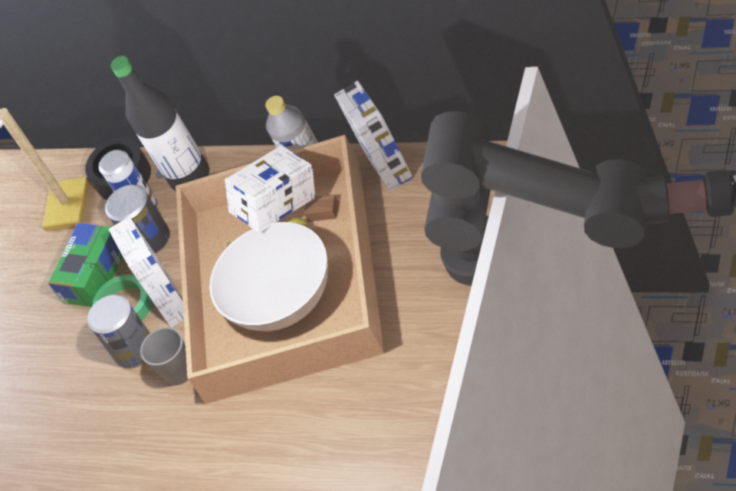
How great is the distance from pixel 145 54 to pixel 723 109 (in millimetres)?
1263

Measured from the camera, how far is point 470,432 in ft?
11.201

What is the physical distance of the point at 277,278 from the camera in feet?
12.554

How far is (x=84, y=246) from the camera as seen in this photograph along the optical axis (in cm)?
393.5

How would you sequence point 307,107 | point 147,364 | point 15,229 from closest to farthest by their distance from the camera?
point 147,364
point 15,229
point 307,107

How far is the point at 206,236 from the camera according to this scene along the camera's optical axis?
3937 mm

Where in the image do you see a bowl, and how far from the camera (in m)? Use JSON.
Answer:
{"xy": [270, 277], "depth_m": 3.830}

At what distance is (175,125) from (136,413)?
0.493m

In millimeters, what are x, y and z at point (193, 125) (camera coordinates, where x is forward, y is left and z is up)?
(4583, 340, 234)

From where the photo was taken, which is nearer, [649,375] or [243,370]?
[243,370]

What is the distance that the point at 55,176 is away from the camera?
163.10 inches

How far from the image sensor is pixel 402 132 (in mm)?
4442

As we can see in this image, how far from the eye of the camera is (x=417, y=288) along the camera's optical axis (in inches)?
146.91

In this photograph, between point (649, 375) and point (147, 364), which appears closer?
point (147, 364)

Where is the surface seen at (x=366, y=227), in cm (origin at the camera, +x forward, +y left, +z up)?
(383.0, 0.2, 2.9)

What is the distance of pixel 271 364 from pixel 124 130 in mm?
1117

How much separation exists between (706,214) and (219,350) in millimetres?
1372

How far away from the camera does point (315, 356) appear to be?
3663 mm
